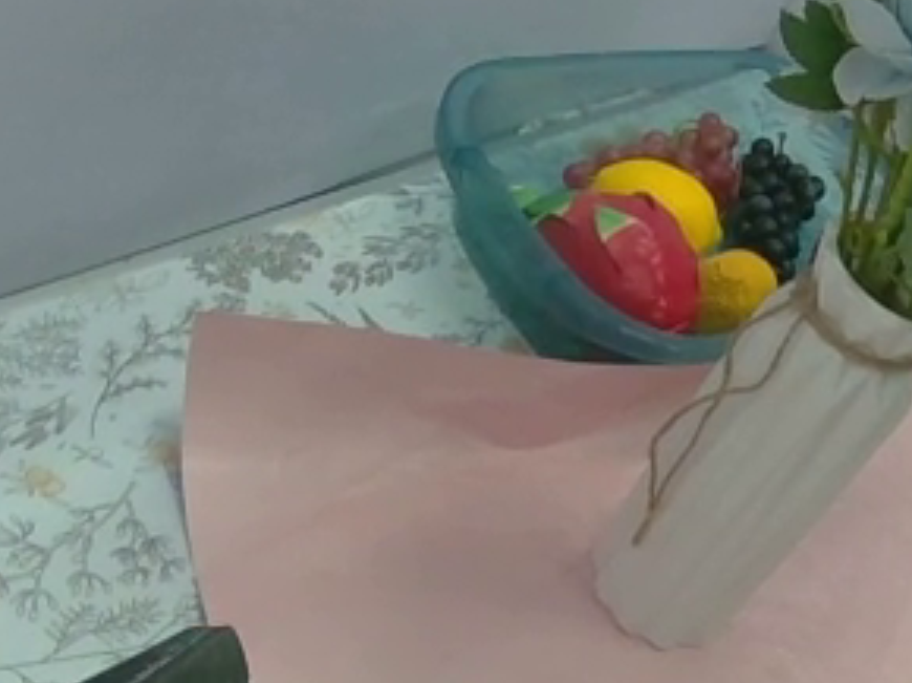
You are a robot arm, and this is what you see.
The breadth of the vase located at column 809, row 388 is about 82 mm.
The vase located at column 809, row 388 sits 511 mm from the camera.
